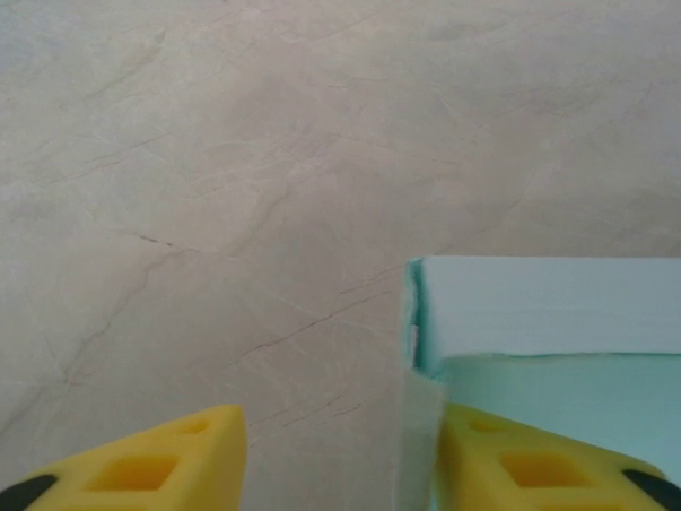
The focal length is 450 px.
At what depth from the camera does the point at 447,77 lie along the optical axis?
0.23 metres

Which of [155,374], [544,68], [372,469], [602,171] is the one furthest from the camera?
[544,68]

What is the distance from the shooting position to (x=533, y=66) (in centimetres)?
22.6

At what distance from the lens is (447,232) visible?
192 millimetres

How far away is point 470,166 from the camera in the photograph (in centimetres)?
20.4

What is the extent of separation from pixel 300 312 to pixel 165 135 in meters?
0.12

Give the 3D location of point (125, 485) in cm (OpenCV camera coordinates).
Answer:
(-3.5, 3.8, 7.2)

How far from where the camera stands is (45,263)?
0.20 meters

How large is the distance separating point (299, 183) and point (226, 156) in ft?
0.14

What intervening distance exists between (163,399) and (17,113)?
193 mm

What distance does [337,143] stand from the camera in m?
0.22

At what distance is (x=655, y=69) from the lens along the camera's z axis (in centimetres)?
21.8

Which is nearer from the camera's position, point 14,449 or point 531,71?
point 14,449

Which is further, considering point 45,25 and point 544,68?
point 45,25

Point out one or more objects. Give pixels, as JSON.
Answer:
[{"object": "box", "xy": [543, 297]}]

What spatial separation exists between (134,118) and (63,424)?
15.5cm

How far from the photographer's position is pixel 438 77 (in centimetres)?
22.9

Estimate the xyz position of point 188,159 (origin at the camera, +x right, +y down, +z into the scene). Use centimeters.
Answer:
(-7.6, -4.8, 22.1)
